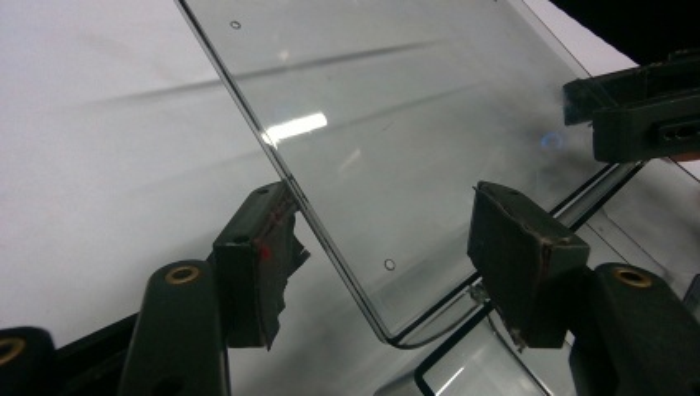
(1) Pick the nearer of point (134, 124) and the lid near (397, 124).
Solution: Point (134, 124) is closer.
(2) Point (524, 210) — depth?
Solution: It's about 8.1 centimetres away.
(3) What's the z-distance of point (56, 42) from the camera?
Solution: Roughly 16.6 centimetres.
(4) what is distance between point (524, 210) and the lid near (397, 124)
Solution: roughly 12.4 centimetres
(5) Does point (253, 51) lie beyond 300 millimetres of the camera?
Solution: no
